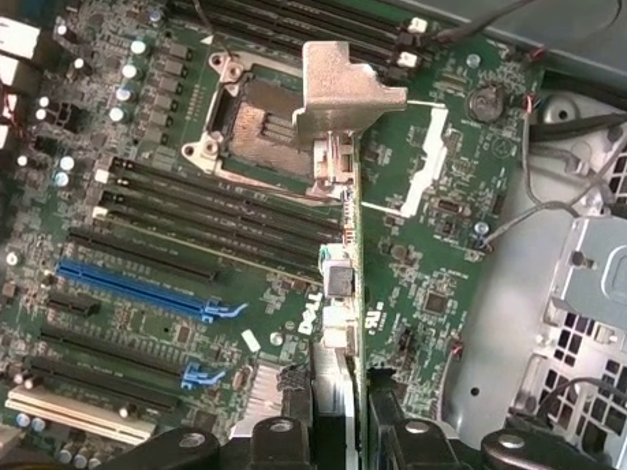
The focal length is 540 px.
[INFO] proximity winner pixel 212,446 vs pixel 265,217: pixel 212,446
